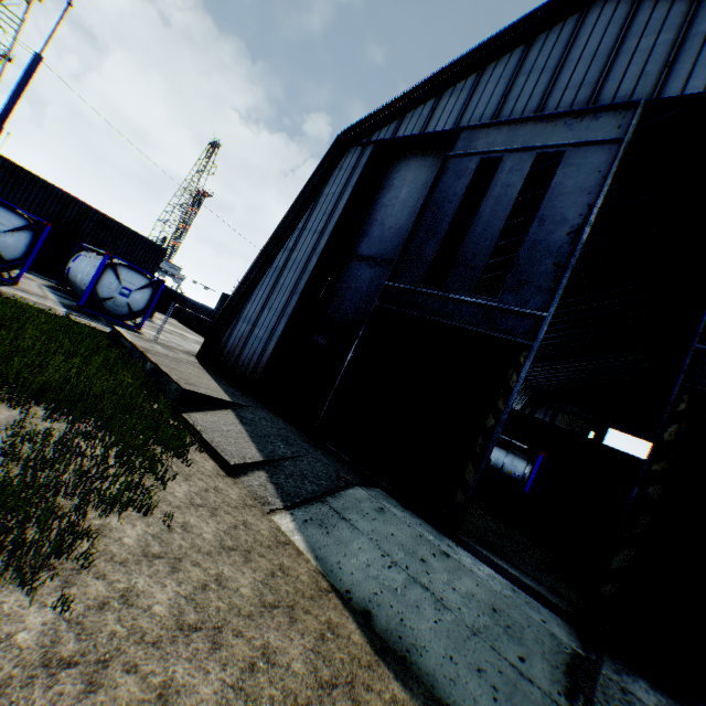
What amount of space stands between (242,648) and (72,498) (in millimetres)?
2615

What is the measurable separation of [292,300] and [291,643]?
1091cm

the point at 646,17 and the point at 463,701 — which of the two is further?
the point at 646,17

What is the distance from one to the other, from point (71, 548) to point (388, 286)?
892cm

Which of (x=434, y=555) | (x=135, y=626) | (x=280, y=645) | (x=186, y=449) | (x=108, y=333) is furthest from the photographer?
(x=108, y=333)

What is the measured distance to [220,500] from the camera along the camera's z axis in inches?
228

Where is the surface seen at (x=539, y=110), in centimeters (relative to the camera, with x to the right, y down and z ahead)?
(514, -665, 970)

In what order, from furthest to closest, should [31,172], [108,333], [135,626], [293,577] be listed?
[31,172], [108,333], [293,577], [135,626]

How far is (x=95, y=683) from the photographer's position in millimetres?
2490

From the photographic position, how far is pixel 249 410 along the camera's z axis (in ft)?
33.5

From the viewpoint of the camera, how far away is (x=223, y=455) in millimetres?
7234

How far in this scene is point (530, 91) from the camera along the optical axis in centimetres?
1012

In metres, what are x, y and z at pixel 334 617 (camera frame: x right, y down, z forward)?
(-0.22, 3.24, 4.32)

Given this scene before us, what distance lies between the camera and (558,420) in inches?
1884

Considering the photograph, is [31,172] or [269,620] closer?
[269,620]

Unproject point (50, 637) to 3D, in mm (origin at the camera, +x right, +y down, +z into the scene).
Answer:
(-2267, 2126, 2643)

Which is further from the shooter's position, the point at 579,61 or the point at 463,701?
the point at 579,61

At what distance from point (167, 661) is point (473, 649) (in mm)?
3701

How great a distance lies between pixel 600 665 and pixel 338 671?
3826 mm

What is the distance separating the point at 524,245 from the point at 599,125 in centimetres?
333

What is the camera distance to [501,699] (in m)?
3.98

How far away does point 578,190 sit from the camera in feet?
26.8

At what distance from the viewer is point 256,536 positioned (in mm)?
5242
